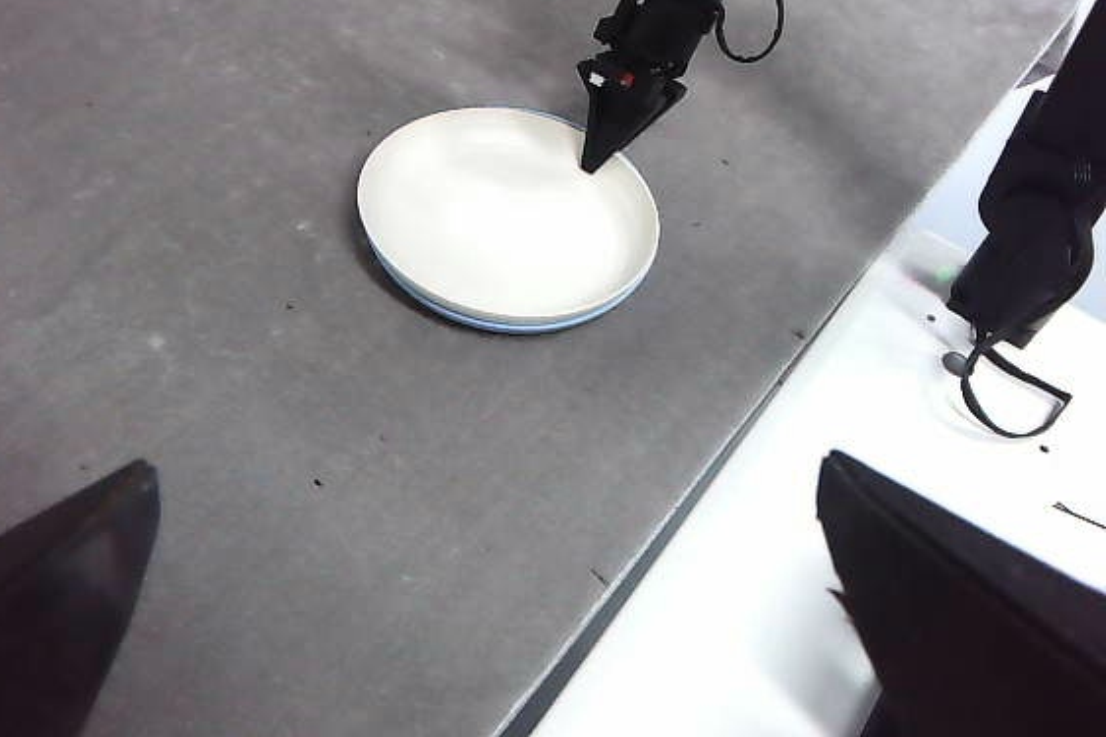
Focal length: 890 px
### Measure how far the desk seen at [83, 189] and the white plate seen at [497, 217] are from each other.
280 mm.

### teleop here, will the white plate seen at [497, 217] fit between the pads at 100 mm open? Yes or no?
No.

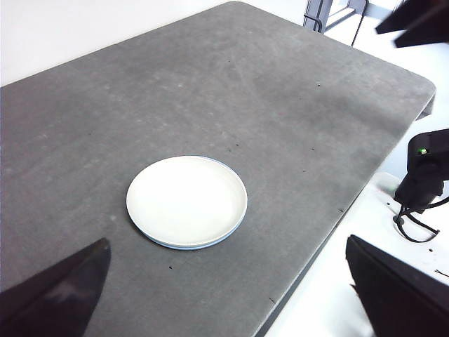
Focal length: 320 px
### Measure how far the blue plate seen at [184, 246] and the white plate seen at [187, 200] are from each other.
98 mm.

### teleop here, will the blue plate seen at [184, 246] fit between the pads at 430 mm open? Yes or no?
Yes.

